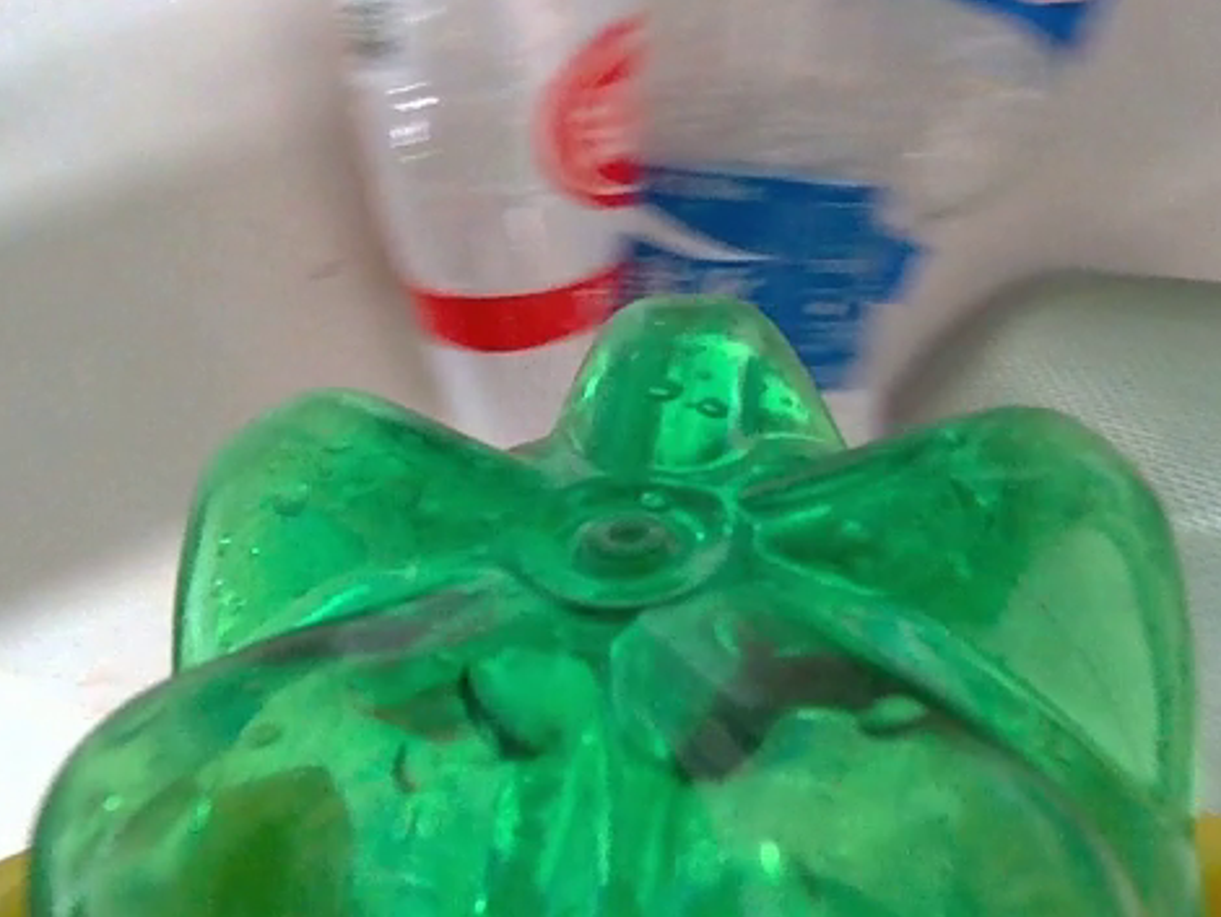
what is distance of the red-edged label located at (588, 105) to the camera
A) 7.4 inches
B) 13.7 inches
A)
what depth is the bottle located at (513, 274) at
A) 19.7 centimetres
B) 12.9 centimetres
A)
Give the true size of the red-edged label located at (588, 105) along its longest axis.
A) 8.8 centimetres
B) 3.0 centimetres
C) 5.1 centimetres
B)
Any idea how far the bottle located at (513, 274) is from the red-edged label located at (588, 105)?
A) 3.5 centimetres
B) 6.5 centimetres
A)
